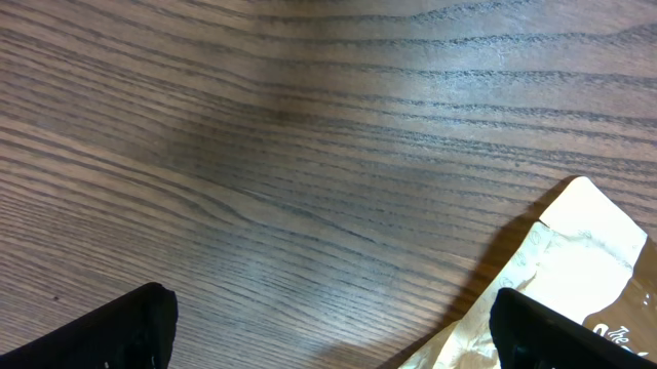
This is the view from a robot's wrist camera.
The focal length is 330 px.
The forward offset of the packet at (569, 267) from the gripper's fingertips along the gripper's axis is 0.053 m.
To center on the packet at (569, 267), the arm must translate right.
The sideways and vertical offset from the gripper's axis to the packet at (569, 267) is 0.115 m right and 0.032 m down.
